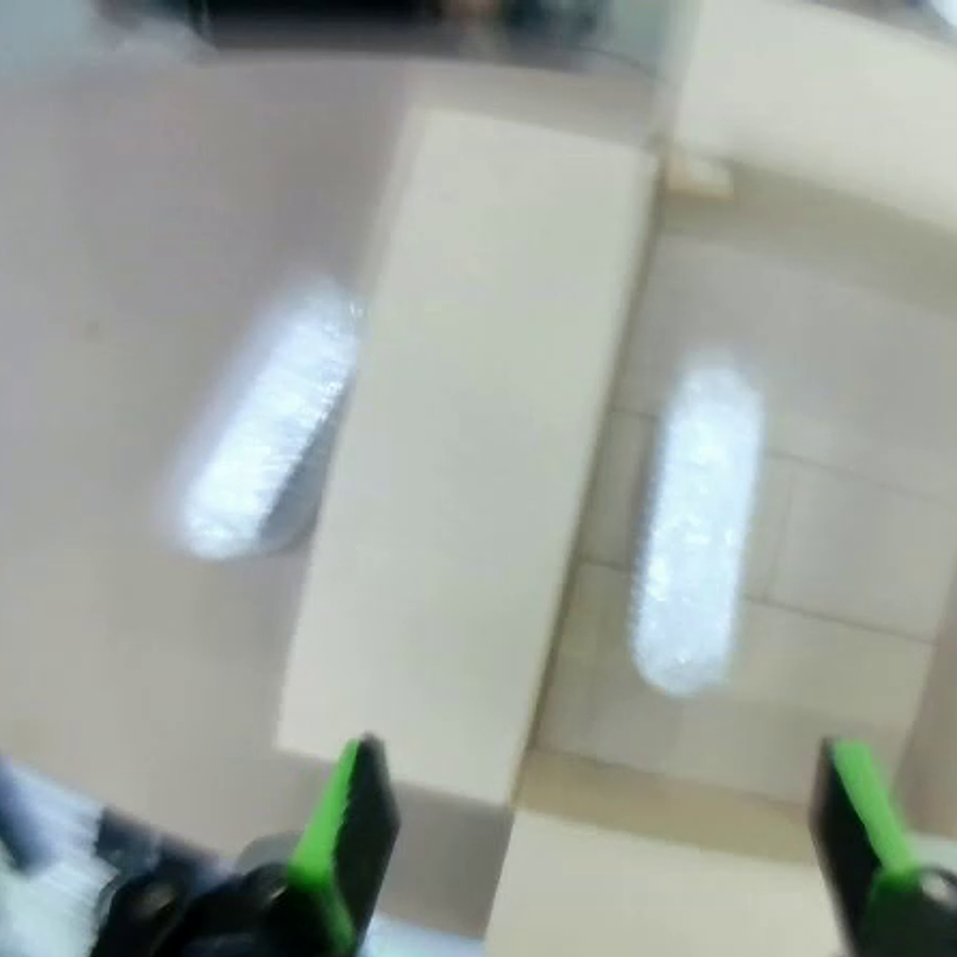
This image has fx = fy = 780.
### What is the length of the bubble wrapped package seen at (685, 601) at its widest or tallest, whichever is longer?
about 0.174 meters

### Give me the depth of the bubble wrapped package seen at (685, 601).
about 0.397 meters

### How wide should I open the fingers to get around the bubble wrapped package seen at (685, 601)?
about 0.052 meters

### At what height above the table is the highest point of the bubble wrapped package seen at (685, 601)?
about 0.082 meters

